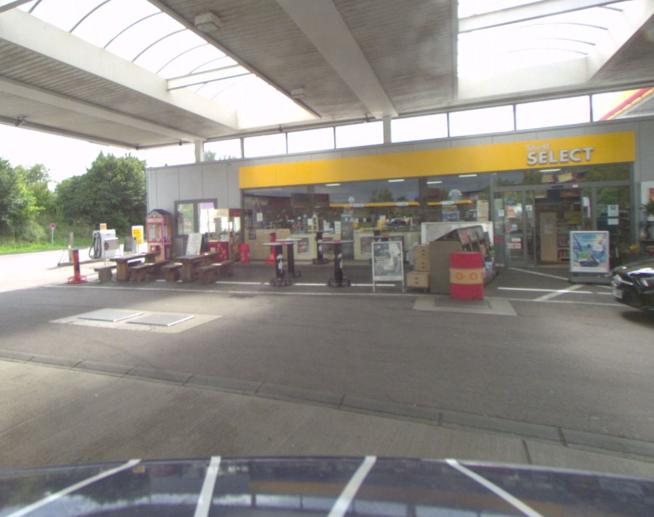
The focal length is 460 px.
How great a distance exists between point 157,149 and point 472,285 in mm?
13970

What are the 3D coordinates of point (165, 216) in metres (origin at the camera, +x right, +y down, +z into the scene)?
(-6.46, -1.66, 17.23)

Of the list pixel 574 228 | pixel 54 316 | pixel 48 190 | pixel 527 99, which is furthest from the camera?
pixel 48 190

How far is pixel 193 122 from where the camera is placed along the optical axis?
14.2 meters

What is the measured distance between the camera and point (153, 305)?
32.5 ft

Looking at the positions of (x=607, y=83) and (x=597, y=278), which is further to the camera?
(x=607, y=83)

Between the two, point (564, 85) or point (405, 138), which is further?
point (405, 138)

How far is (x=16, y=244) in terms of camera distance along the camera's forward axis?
28524 mm

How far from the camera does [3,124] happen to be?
11.9 m

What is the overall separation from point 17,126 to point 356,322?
11530 millimetres

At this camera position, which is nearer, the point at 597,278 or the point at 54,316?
the point at 54,316

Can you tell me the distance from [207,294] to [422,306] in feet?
16.8

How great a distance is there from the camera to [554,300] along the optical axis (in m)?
10.6

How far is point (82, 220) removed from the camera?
3667cm

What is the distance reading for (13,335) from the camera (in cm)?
669

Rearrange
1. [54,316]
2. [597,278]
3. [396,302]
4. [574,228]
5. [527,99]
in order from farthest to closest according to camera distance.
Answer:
[574,228] → [527,99] → [597,278] → [396,302] → [54,316]

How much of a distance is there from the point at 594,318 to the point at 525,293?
2371 mm

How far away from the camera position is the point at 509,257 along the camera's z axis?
15.6m

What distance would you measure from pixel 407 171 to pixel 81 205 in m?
31.0

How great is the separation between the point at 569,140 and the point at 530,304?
6.67 m

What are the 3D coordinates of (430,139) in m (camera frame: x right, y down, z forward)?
(3.08, -3.83, 15.61)

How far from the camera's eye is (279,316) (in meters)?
8.72

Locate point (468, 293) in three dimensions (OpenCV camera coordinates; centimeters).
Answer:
(247, 62, 956)
